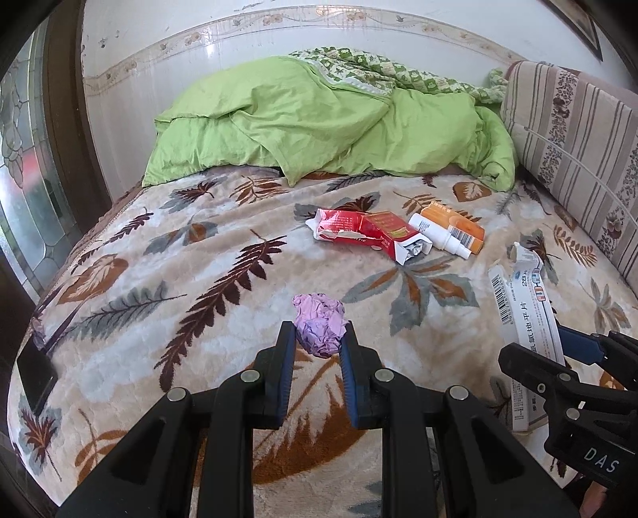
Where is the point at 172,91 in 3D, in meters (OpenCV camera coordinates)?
(-0.546, -0.653, 0.623)

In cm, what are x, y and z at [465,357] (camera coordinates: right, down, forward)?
(13.1, 8.1, 17.8)

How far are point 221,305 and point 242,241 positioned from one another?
113mm

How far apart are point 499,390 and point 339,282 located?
0.198 metres

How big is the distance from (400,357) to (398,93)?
27.01 inches

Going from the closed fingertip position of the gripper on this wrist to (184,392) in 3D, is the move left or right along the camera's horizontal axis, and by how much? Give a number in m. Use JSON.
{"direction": "left", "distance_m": 0.044}

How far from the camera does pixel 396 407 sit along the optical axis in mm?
62

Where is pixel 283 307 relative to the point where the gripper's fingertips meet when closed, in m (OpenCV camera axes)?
(-0.034, 0.007, 0.108)

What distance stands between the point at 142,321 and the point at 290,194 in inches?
12.77

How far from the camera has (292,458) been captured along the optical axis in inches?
4.95

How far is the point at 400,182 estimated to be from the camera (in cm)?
50.0

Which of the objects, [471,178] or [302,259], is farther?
[471,178]

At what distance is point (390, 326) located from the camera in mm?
217

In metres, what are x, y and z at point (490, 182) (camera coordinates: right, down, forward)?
(0.455, -0.220, 0.504)

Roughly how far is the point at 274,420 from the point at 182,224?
419 mm

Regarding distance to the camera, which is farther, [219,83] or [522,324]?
[219,83]

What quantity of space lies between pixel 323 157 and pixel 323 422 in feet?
1.622

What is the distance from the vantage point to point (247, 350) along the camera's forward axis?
0.199 meters

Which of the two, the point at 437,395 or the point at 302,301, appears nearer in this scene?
the point at 437,395

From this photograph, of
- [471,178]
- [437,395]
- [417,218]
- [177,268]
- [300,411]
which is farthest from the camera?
[471,178]

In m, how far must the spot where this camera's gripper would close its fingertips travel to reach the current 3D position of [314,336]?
0.023

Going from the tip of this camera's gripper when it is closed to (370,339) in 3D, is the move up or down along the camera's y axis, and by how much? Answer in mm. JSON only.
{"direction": "down", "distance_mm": 31}

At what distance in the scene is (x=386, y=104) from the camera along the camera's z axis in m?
0.503

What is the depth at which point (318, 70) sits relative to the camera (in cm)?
50.3

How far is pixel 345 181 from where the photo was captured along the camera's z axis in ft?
1.622

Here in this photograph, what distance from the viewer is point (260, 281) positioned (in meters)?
0.263

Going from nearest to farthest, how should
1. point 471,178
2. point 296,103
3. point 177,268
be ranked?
point 177,268 → point 296,103 → point 471,178
